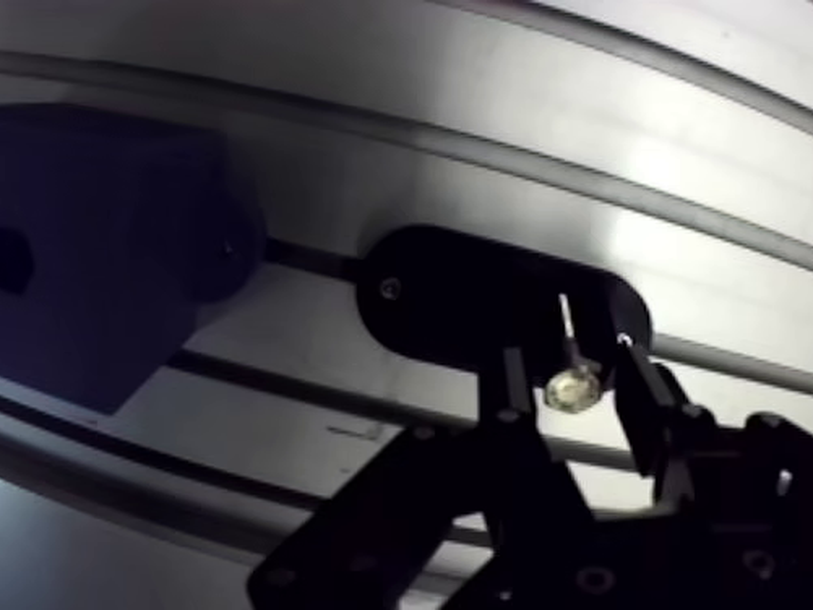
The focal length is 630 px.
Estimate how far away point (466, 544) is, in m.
0.251
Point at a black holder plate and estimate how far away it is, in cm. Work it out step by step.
Position in the image: (458, 291)
Edges: (359, 276), (616, 340)
Size in the image = √((616 - 359)² + (340 - 276)²) = 265 px
Real size ≈ 8.6 cm
Depth = focal length · real size / size in the image = 630 · 8.6 / 265 = 20.4 cm
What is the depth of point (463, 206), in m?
0.206
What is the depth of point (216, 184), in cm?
19.5
